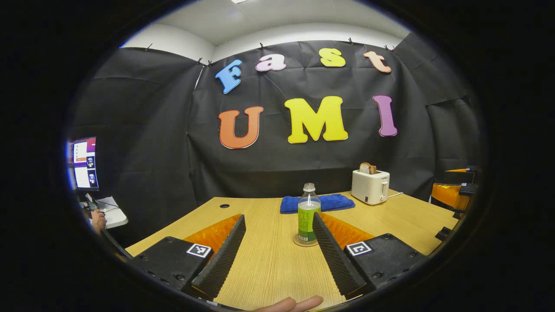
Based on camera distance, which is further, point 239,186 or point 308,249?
point 239,186

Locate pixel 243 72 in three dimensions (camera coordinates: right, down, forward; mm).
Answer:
(-244, -697, 784)

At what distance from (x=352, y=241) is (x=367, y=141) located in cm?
74.4

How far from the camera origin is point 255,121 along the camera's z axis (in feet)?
2.48

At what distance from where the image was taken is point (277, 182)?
73.0 centimetres

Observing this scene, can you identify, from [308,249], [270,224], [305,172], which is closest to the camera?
[308,249]

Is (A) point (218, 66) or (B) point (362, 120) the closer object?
(B) point (362, 120)

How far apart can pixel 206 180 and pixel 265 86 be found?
0.78 meters

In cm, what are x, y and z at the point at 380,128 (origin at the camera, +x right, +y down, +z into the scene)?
(59.3, -19.7, 62.0)

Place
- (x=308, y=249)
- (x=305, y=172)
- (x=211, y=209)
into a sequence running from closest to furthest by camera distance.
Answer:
(x=308, y=249) → (x=211, y=209) → (x=305, y=172)

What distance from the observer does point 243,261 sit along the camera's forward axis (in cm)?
23.1

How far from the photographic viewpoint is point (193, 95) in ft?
2.63

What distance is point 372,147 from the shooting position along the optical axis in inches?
25.36

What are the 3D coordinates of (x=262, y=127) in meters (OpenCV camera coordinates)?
(-0.085, -0.201, 0.746)

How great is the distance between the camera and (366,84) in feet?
2.04

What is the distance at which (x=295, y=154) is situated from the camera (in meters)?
0.71

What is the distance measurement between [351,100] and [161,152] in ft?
3.80

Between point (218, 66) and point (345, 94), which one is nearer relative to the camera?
point (345, 94)

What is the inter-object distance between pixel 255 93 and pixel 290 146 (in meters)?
0.44

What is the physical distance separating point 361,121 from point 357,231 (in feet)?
2.48

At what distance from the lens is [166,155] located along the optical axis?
2.055ft

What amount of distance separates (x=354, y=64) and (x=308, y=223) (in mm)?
1067

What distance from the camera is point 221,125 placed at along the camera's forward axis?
0.79 metres
